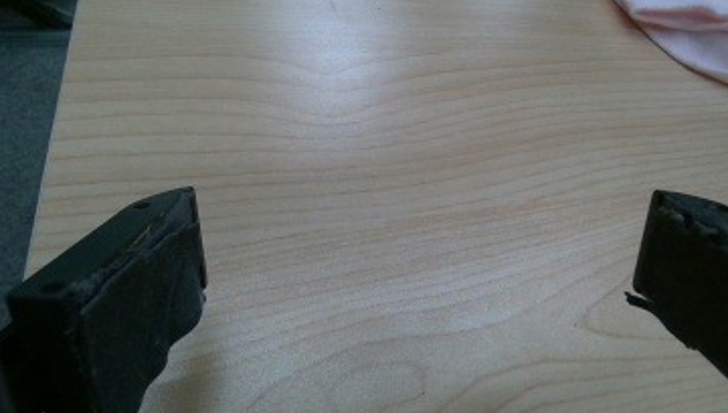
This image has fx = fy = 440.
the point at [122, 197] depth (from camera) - 12.6 centimeters
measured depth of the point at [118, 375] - 6.4 centimeters
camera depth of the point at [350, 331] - 11.5 centimeters
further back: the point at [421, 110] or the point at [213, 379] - the point at [421, 110]
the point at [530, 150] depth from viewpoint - 17.0 centimeters
